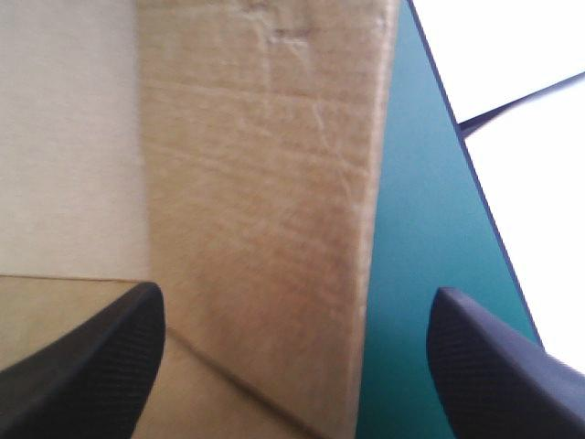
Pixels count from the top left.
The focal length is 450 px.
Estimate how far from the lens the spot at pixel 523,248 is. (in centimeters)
23.6
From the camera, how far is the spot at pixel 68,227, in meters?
0.219
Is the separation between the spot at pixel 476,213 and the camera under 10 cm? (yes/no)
No.
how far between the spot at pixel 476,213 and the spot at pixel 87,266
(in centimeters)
19.3
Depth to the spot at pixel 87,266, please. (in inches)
8.7
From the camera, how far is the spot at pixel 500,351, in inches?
3.4
